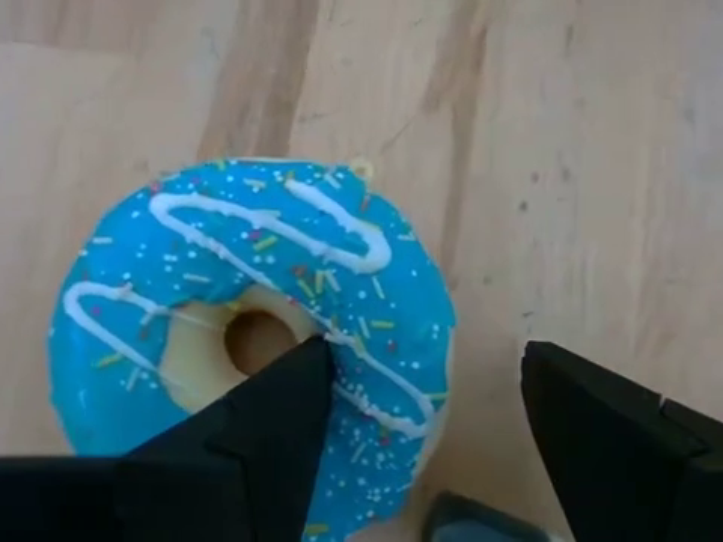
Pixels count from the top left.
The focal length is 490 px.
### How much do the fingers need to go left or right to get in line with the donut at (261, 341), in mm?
38 mm to the left.

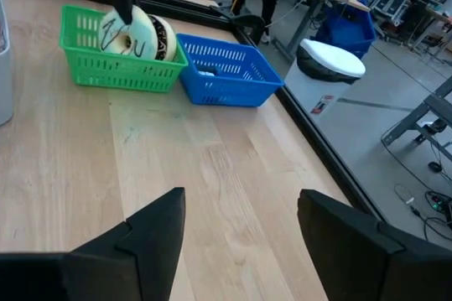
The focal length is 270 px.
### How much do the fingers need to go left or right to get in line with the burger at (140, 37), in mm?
105 mm to the left.

